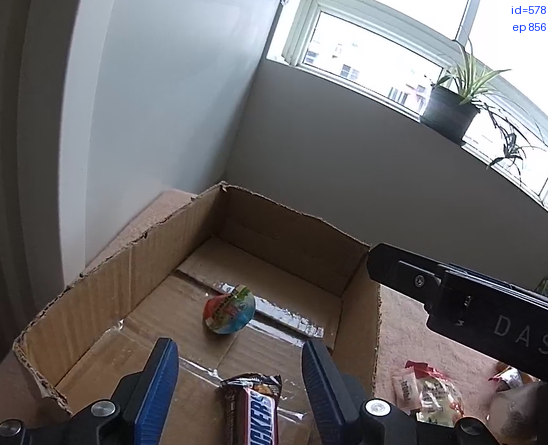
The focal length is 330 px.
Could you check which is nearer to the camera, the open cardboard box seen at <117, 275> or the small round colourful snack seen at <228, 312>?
The open cardboard box
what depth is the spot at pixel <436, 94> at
74.1 centimetres
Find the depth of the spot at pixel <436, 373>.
27.8 centimetres
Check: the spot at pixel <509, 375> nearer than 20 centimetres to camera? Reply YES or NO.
NO
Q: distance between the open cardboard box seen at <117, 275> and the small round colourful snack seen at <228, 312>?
8.7 centimetres
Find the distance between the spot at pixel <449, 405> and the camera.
22.9 centimetres
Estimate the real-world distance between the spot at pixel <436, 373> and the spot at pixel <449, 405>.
5.1 centimetres
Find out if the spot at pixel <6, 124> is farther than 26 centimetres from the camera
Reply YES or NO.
NO
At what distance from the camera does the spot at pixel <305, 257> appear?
33.0 centimetres
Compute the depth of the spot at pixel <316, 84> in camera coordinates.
74.2 centimetres
